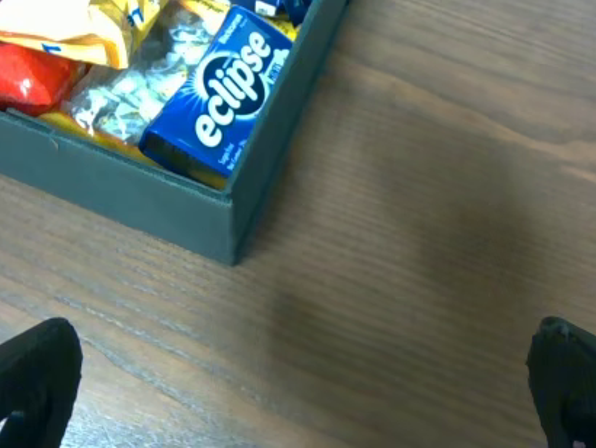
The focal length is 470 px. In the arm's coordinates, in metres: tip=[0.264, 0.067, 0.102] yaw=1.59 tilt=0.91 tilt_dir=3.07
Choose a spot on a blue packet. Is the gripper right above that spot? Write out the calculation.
Blue packet: pixel (201, 127)
Where the gripper would land: (267, 391)
Offset right in the picture ≈ -0.030 m
Offset up in the picture ≈ 0.085 m
Picture right, in the arm's axes = (cos(yaw), sin(yaw)) = (cos(1.59), sin(1.59)) = (-0.019, 1.000)
Picture up, in the arm's axes = (-sin(yaw), cos(yaw)) = (-1.000, -0.019)
Move = offset right × picture right + offset up × picture up = -0.030 × (-0.019, 1.000) + 0.085 × (-1.000, -0.019) = (-0.084, -0.032) m
New position = tip + move = (0.264, 0.067) + (-0.084, -0.032) = (0.180, 0.035) m
Length of the move = √((-0.084)² + (-0.032)²) = 0.090 m
Lined up (within 0.02 m)? 0.090 ≥ 0.02, so no
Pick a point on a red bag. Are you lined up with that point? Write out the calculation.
Red bag: pixel (19, 77)
Where the gripper would land: (267, 391)
Offset right in the picture ≈ -0.105 m
Offset up in the picture ≈ 0.109 m
Picture right, in the arm's axes = (cos(yaw), sin(yaw)) = (cos(1.59), sin(1.59)) = (-0.019, 1.000)
Picture up, in the arm's axes = (-sin(yaw), cos(yaw)) = (-1.000, -0.019)
Move = offset right × picture right + offset up × picture up = -0.105 × (-0.019, 1.000) + 0.109 × (-1.000, -0.019) = (-0.107, -0.107) m
New position = tip + move = (0.264, 0.067) + (-0.107, -0.107) = (0.157, -0.040) m
Length of the move = √((-0.107)² + (-0.107)²) = 0.151 m
Lined up (within 0.02 m)? 0.151 ≥ 0.02, so no
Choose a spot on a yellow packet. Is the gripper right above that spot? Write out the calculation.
Yellow packet: pixel (77, 10)
Where the gripper would land: (267, 391)
Offset right in the picture ≈ -0.078 m
Offset up in the picture ≈ 0.122 m
Picture right, in the arm's axes = (cos(yaw), sin(yaw)) = (cos(1.59), sin(1.59)) = (-0.019, 1.000)
Picture up, in the arm's axes = (-sin(yaw), cos(yaw)) = (-1.000, -0.019)
Move = offset right × picture right + offset up × picture up = -0.078 × (-0.019, 1.000) + 0.122 × (-1.000, -0.019) = (-0.121, -0.080) m
New position = tip + move = (0.264, 0.067) + (-0.121, -0.080) = (0.143, -0.013) m
Length of the move = √((-0.121)² + (-0.080)²) = 0.145 m
Lined up (within 0.02 m)? 0.145 ≥ 0.02, so no
